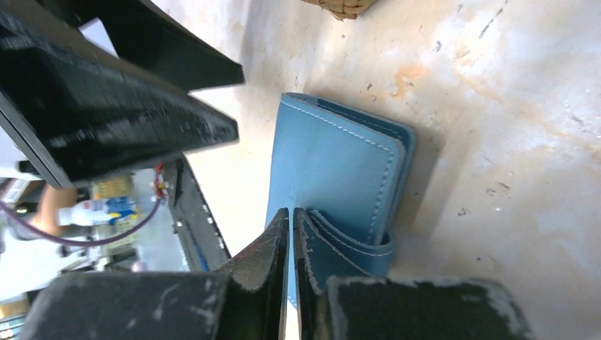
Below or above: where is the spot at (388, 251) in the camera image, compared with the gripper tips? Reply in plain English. In the camera image, the spot at (388, 251) is below the gripper tips.
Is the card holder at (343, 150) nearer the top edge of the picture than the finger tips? Yes.
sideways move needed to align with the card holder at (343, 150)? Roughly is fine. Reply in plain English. The left-right offset of the card holder at (343, 150) with respect to the end effector is 2 centimetres to the right.
